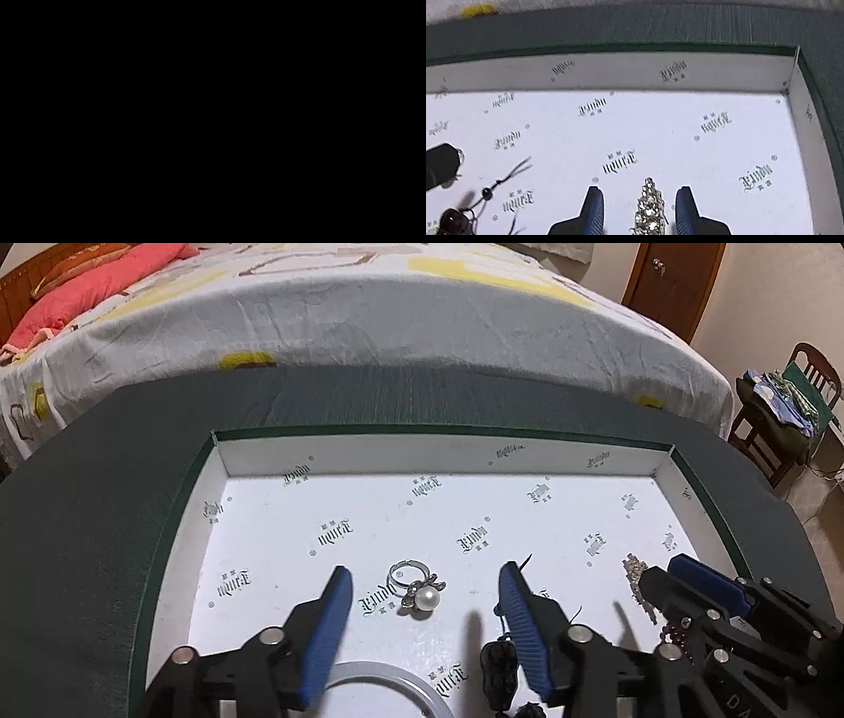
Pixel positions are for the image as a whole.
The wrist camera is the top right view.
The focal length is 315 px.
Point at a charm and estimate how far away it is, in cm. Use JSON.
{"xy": [452, 234], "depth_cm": 13.5}
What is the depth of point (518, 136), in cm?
19.0
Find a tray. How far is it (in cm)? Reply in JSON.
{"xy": [806, 117], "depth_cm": 15.2}
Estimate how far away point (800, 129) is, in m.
0.159
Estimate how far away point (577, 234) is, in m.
0.091
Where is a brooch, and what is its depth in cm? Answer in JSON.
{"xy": [651, 224], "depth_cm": 13.9}
